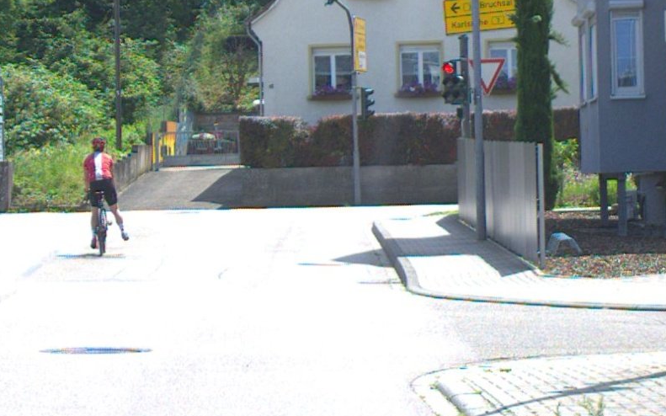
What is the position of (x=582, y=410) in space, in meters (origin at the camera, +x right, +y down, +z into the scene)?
(1.39, 1.12, 16.16)

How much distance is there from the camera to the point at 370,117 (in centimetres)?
7892

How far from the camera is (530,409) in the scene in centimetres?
1644

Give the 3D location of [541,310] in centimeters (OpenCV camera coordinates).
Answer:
(199, 97, 2772)

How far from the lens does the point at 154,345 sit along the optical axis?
74.1 ft

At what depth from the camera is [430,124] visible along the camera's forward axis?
78882 mm

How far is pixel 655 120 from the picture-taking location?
44.3 meters

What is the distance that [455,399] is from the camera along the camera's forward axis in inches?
710

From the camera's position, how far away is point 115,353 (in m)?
21.8

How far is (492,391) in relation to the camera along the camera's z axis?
18078 millimetres

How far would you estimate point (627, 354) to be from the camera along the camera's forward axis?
846 inches

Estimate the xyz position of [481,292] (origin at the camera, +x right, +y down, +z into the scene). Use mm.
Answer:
(1561, 886, 30571)

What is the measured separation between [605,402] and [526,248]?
22.8 metres
